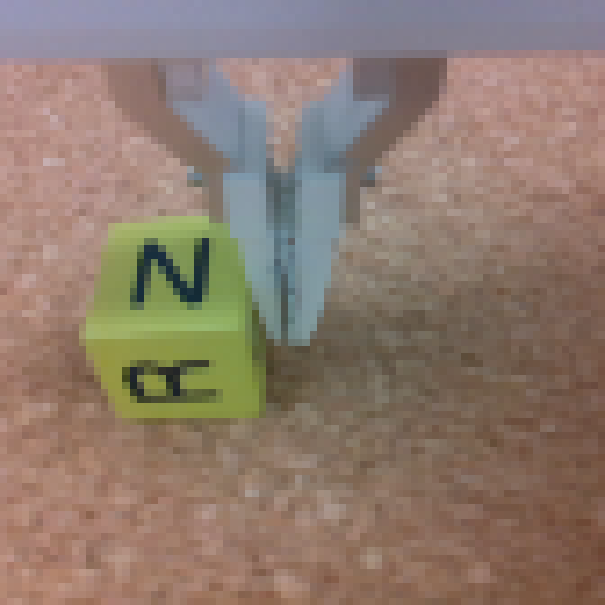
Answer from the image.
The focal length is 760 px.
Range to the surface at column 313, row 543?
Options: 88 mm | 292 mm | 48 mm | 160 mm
160 mm

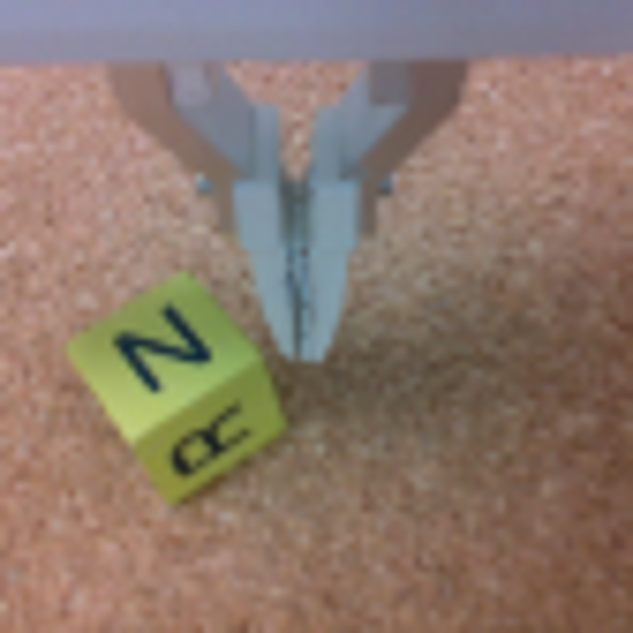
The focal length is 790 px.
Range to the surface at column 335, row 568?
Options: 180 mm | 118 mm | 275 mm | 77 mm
180 mm

